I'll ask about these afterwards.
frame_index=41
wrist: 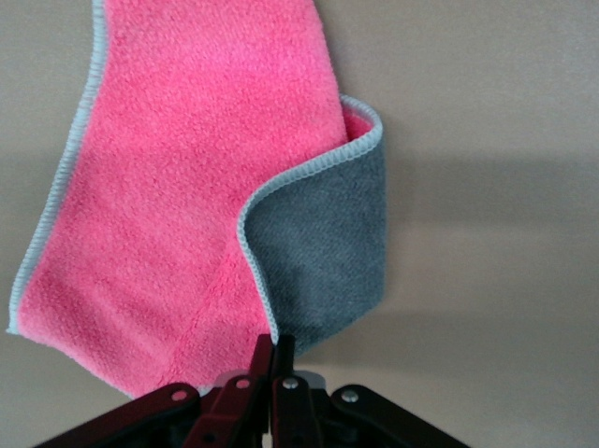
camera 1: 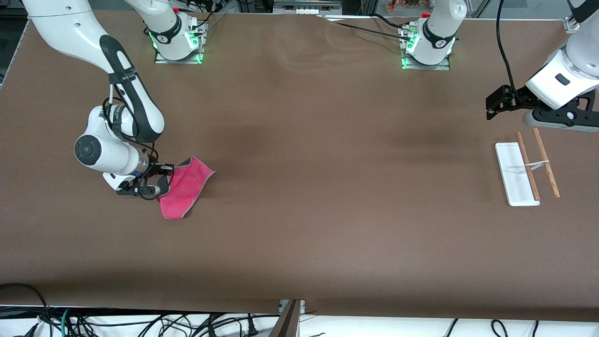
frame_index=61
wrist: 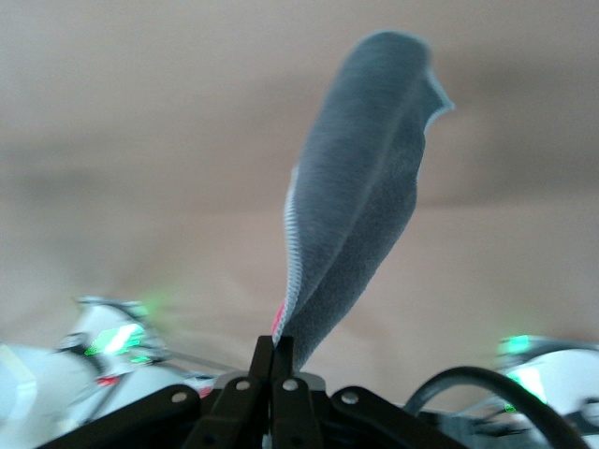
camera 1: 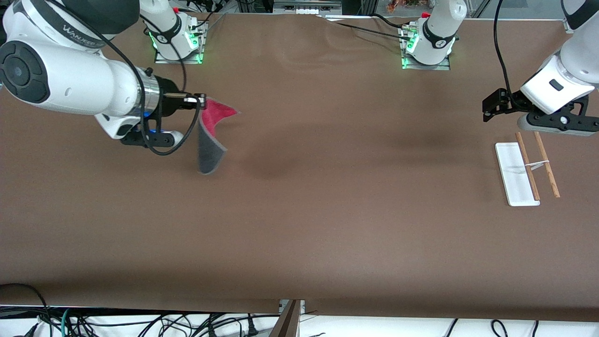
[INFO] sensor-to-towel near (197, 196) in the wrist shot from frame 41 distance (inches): 6.4
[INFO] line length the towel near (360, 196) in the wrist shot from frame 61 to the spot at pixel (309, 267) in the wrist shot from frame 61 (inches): 1.5
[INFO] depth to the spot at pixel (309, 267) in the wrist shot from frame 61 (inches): 5.9
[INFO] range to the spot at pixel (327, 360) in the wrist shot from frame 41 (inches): 7.4
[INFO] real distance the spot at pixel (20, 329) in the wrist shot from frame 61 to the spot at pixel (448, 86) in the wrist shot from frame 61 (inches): 56.0
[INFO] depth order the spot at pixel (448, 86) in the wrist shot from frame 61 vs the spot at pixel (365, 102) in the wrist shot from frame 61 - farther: spot at pixel (448, 86) in the wrist shot from frame 61
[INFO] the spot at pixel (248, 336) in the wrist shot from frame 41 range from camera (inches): 6.6
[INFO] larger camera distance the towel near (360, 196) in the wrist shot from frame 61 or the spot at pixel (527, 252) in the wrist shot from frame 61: spot at pixel (527, 252) in the wrist shot from frame 61
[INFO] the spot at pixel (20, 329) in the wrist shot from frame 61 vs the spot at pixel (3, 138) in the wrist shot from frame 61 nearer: spot at pixel (3, 138) in the wrist shot from frame 61
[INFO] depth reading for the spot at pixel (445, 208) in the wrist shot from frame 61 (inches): 21.6
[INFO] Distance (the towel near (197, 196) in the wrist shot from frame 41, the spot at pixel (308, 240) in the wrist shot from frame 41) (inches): 2.1
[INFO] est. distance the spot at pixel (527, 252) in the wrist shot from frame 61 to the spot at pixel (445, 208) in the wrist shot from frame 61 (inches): 5.7
